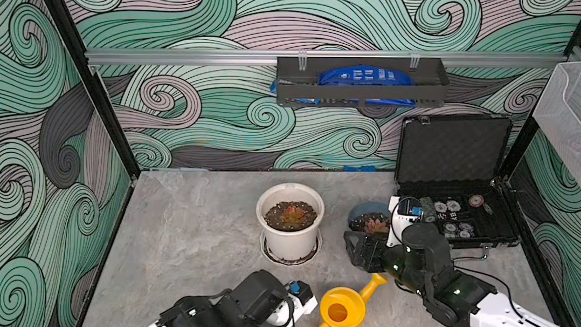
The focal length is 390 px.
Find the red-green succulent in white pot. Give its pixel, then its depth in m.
(286, 216), 0.979 m
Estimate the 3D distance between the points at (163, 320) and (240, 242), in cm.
57.6
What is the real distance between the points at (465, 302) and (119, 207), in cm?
101.8
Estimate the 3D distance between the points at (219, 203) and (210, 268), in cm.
22.3
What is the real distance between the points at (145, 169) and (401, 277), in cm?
93.1
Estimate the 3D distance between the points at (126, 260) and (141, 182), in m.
0.28
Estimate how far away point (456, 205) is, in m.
1.14
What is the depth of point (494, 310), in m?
0.55
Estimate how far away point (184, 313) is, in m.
0.51
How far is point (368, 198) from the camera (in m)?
1.17
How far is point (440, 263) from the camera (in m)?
0.59
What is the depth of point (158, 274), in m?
1.00
